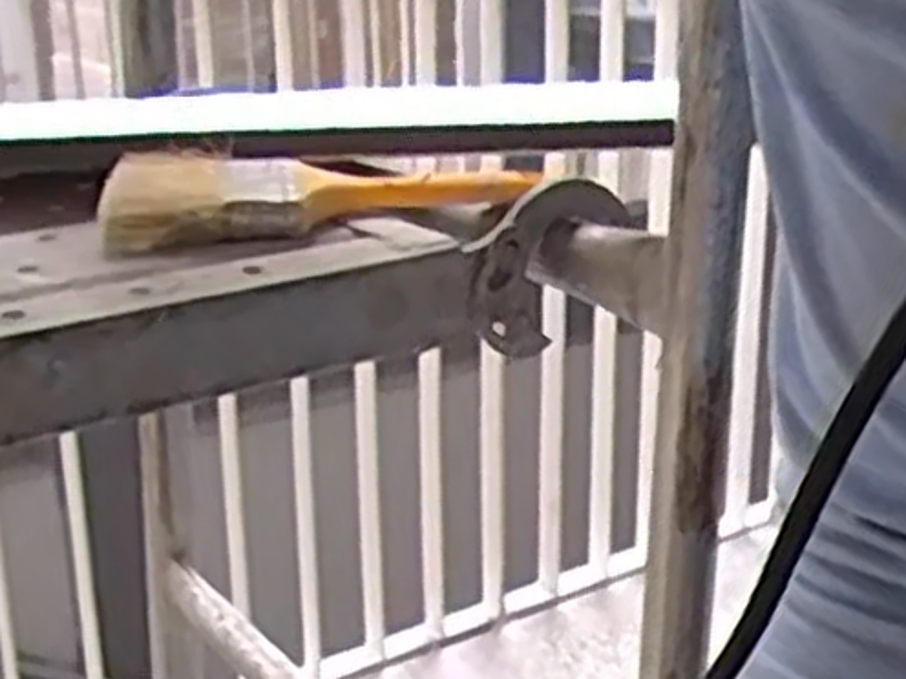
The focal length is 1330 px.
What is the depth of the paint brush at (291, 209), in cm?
63.6
